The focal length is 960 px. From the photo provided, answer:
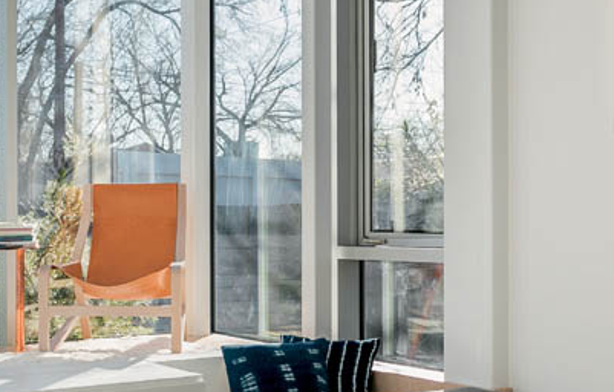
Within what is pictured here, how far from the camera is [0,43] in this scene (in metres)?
4.72

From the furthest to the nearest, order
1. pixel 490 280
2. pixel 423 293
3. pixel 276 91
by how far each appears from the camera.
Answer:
pixel 276 91
pixel 423 293
pixel 490 280

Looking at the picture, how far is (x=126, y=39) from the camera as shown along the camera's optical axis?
504 cm

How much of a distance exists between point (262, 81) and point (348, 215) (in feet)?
2.87

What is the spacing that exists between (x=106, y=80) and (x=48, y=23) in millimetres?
410

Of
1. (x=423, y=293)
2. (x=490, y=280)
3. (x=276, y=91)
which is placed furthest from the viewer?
(x=276, y=91)

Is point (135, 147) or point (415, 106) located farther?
point (135, 147)

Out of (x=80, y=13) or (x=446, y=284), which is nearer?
(x=446, y=284)

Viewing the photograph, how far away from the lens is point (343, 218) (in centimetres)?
413

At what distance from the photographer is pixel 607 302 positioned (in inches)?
113

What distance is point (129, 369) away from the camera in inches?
133

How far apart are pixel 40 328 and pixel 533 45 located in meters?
2.47

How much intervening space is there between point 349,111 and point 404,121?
13.1 inches

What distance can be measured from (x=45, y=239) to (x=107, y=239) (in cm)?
44

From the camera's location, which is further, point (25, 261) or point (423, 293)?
point (25, 261)

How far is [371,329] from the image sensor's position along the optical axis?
4.04 m

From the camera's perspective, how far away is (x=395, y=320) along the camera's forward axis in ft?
12.7

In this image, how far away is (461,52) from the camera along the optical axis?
10.8 ft

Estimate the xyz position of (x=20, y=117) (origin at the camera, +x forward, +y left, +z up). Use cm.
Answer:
(477, 145, 40)

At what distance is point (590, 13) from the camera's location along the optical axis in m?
2.92

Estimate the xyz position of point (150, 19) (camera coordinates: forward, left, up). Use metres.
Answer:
(5.09, 0.83, 0.94)

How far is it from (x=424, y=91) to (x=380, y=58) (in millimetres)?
351

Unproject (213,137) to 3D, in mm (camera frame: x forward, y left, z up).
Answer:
(4950, 487, 303)
